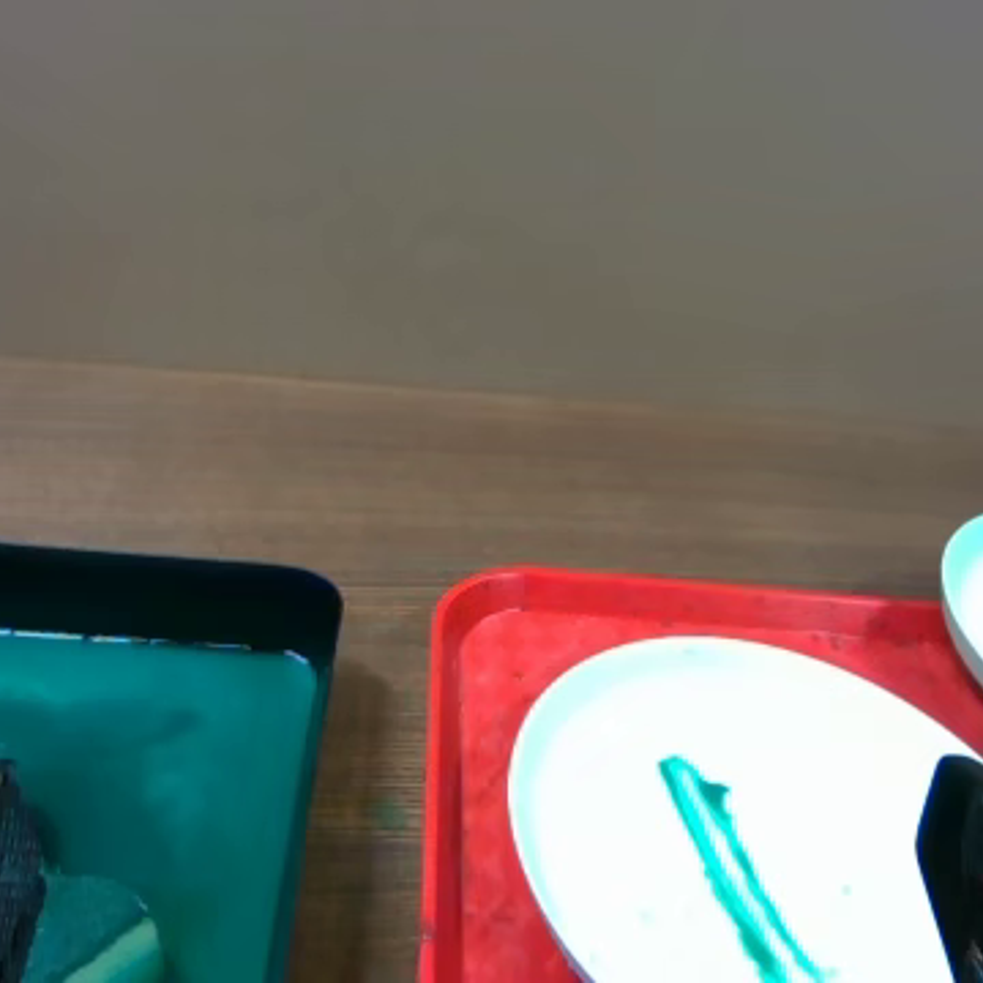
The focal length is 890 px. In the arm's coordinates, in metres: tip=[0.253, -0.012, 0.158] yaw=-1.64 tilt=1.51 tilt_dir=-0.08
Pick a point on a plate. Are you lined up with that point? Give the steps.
Plate: at (719, 765)
Spot straight below the gripper: below the image
Error right in the image ≈ 0.110 m
Error up in the image ≈ 0.173 m
Image right, in the arm's axes = (cos(yaw), sin(yaw)) = (cos(-1.64), sin(-1.64)) = (-0.069, -0.998)
Image up, in the arm's axes = (-sin(yaw), cos(yaw)) = (0.998, -0.069)
Move = error right × image right + error up × image up = 0.110 × (-0.069, -0.998) + 0.173 × (0.998, -0.069) = (0.165, -0.122) m
New position = tip + move = (0.253, -0.012) + (0.165, -0.122) = (0.418, -0.134) m
Distance to move = √(0.165² + (-0.122)²) = 0.205 m
Lined up (within 0.02 m)? 0.205 ≥ 0.02, so no
